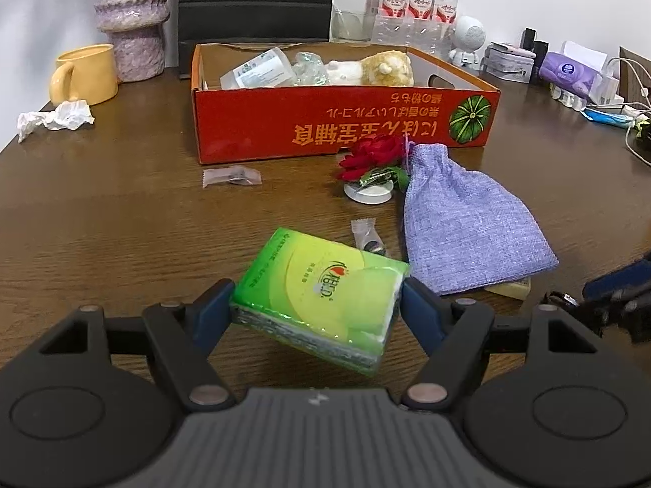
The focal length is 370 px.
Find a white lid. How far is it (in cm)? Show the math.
Location: (367, 193)
Edge pixels: (345, 195), (392, 191)
Size in pixels = sqrt((392 - 345)**2 + (195 - 191)**2) = 47 px
Real size ~ 3.8 cm
Depth = focal length * real size / size in pixels = 370 * 3.8 / 47 = 29.9 cm
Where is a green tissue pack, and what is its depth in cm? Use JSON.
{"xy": [322, 294], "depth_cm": 14.1}
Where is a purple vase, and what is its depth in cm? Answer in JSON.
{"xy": [132, 9], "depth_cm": 48.3}
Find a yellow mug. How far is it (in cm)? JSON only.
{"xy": [84, 74], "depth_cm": 43.5}
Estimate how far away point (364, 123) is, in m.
0.35
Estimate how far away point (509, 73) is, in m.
0.78
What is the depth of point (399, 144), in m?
0.29
